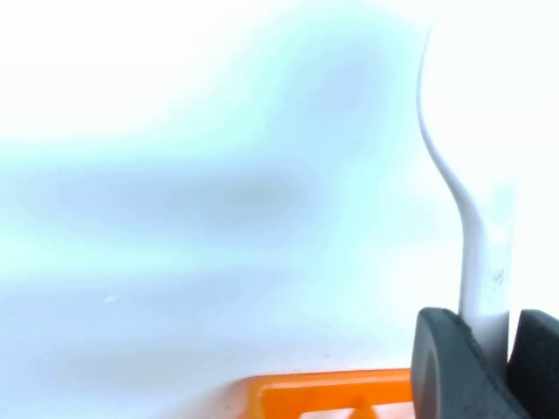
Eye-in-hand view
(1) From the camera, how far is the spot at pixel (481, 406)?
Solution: 76 mm
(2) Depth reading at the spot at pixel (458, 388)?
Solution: 81 mm
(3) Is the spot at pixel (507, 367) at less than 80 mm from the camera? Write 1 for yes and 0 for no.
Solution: 0
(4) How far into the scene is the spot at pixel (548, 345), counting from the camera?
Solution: 97 mm
